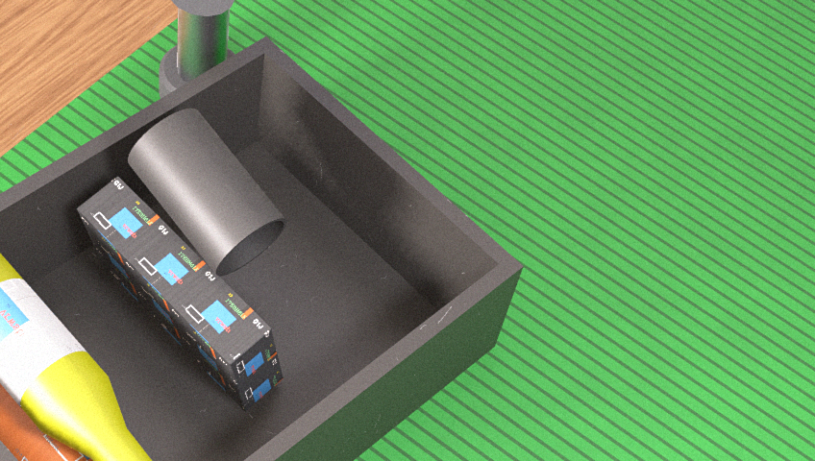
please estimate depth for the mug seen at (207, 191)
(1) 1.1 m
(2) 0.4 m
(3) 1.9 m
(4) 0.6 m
1
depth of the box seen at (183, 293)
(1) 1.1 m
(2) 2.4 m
1
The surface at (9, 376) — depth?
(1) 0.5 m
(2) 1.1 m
2
